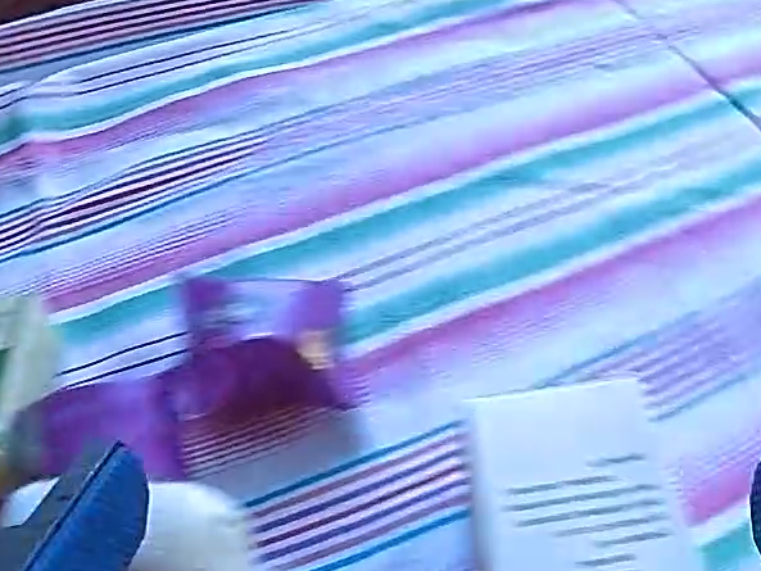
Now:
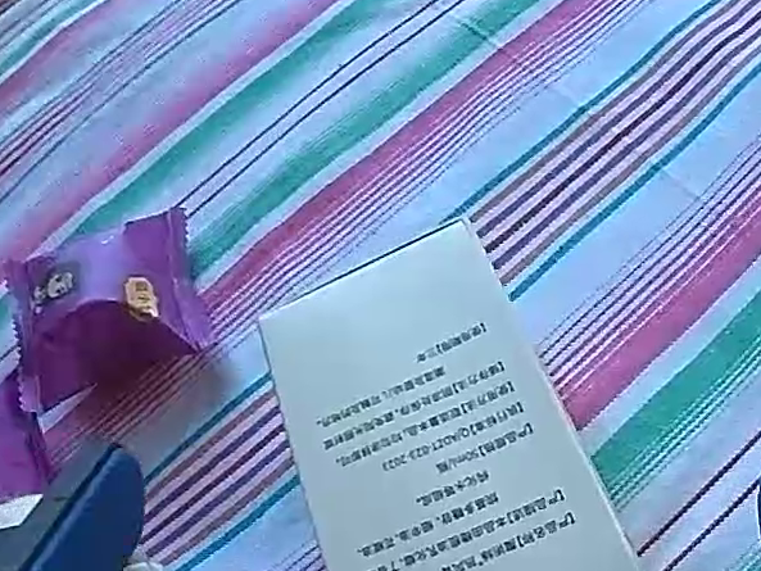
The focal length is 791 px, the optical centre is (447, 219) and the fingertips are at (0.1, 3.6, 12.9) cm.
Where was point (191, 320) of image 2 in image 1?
[339, 380]
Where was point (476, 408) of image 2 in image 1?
[631, 509]
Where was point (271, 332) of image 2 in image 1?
[485, 413]
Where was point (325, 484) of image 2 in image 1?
[505, 538]
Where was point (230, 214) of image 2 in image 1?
[386, 304]
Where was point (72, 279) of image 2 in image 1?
[255, 311]
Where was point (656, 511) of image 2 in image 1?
out of view
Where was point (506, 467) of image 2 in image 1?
[647, 554]
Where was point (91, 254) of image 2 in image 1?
[273, 296]
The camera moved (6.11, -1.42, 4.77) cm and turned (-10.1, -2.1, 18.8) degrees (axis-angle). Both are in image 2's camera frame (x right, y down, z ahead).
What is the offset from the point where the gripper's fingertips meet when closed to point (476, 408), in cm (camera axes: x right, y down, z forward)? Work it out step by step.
Match in image 1: (631, 509)
Lens distortion: too large to triangulate
Depth ≈ 13.9 cm
Right of the camera = (x − centre x) × depth / focal length = (476 − 447) × 13.9 / 791 = 0.5 cm
Down from the camera = (y − centre y) × depth / focal length = (408 − 219) × 13.9 / 791 = 3.3 cm
Offset = (right, down, depth) − fingertips = (0.5, 3.3, 13.9) − (0.1, 3.6, 12.9) = (0.4, -0.3, 1.0) cm
Is that point where the fingertips would close? maybe
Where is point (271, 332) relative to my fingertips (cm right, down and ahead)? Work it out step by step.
Match in image 1: (485, 413)
Lens distortion: small
With the camera's turn undone = (485, 413) rotated by (10.1, 2.1, -18.8) degrees = (549, 246)
Parallax in x = 549 − 271 = 278 px
Pixels from centre = 549 − 447 = 102 px
Depth = (focal length × move right − pixels from centre × move ahead) / parallax = (791 × 6.11 − 102 × 4.77) / 278 = (4833.01 − 486.54) / 278 = 4346.47 / 278 = 15.6 cm
Right of the camera = (x − centre x) × depth / focal length = (271 − 447) × 15.6 / 791 = -3.5 cm
Down from the camera = (y − centre y) × depth / focal length = (332 − 219) × 15.6 / 791 = 2.2 cm
Offset = (right, down, depth) − fingertips = (-3.5, 2.2, 15.6) − (0.1, 3.6, 12.9) = (-3.6, -1.4, 2.7) cm
Is that point where the fingertips would close? no
